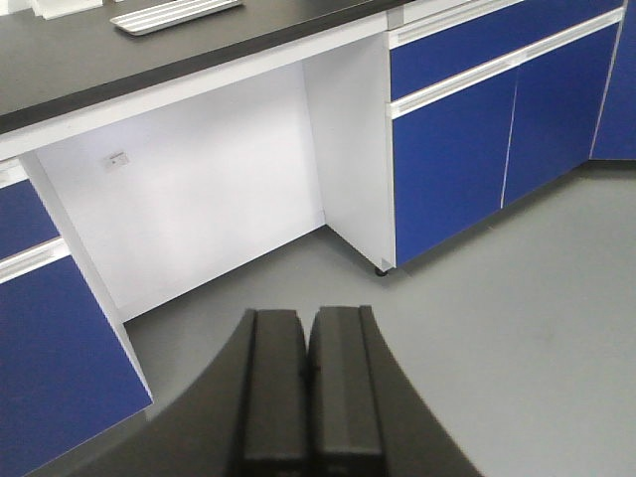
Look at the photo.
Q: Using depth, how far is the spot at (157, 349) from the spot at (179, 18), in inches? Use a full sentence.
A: The actual distance between the spot at (157, 349) and the spot at (179, 18) is close to 32.0 in.
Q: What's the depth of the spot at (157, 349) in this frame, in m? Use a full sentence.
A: From the lens, the spot at (157, 349) is about 1.272 m away.
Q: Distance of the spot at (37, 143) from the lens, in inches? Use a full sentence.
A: In camera coordinates, the spot at (37, 143) has a depth of 27.3 in.
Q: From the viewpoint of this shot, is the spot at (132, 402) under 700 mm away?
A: no
